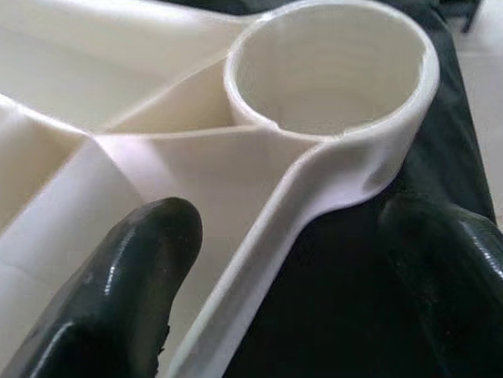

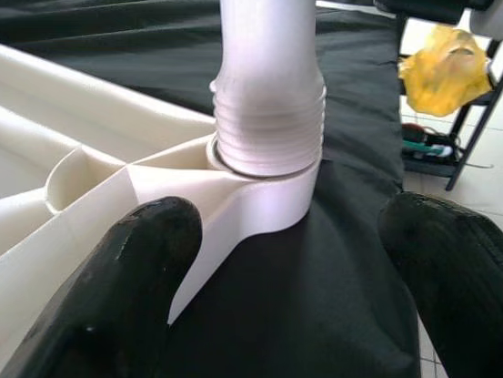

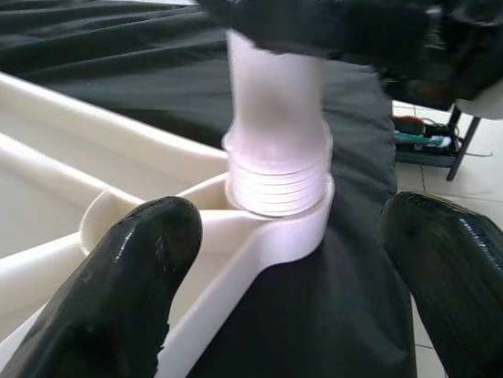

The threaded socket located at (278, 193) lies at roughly 19.8 cm from the camera.
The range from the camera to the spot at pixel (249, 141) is 19.1 cm.
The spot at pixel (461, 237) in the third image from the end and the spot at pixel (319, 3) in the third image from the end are 9.2 cm apart.
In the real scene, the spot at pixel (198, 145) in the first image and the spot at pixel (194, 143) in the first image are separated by 0.1 cm, point to point.
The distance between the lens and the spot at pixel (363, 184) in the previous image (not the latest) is 24.8 cm.
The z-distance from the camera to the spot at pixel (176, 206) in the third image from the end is 8.9 cm.
